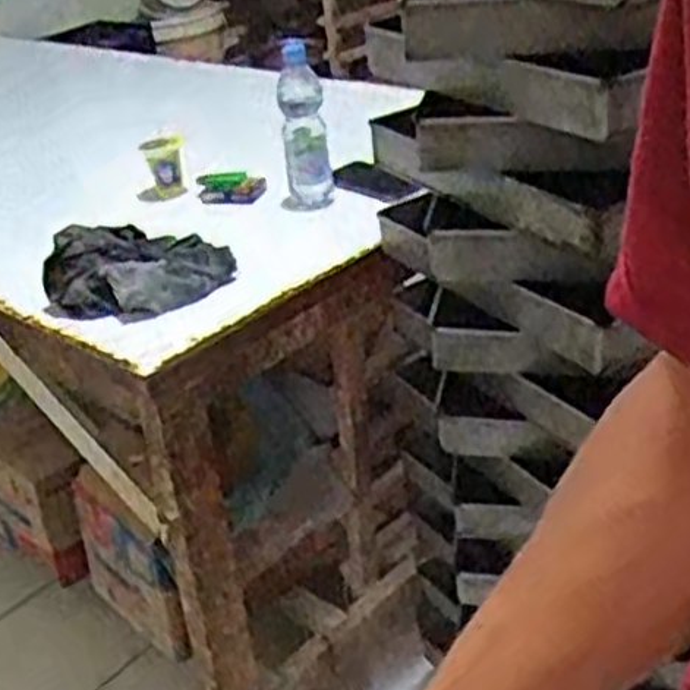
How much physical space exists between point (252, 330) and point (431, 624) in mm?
732

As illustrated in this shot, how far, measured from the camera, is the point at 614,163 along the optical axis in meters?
0.950

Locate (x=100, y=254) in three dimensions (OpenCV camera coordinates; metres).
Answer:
(-0.301, -0.112, 1.245)

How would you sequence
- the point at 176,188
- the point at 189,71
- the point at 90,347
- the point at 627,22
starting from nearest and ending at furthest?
the point at 627,22 → the point at 90,347 → the point at 176,188 → the point at 189,71

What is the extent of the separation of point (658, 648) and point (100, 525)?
3.840ft

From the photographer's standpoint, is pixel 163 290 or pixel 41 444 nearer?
pixel 163 290

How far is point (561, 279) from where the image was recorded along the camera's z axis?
1054 millimetres

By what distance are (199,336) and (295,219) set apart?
330 millimetres

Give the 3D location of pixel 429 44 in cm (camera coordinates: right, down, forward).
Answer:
(8.8, -31.4, 107.3)

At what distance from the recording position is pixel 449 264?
1125 mm

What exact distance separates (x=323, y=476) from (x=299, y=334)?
1.092 feet

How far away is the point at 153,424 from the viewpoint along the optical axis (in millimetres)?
1172

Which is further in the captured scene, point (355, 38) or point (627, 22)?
point (355, 38)

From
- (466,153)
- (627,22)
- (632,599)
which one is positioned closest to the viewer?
(632,599)

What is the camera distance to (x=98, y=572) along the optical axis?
4.940ft

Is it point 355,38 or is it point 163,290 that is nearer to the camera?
point 163,290

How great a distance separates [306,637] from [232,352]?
581 millimetres

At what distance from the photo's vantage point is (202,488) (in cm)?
127.8

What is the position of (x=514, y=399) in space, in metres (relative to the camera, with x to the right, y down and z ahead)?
(0.194, 0.062, 1.195)

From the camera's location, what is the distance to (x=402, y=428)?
1.670 metres

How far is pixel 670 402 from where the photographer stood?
459mm

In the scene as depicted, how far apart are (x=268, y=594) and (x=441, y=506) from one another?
0.354 metres

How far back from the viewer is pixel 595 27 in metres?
0.885
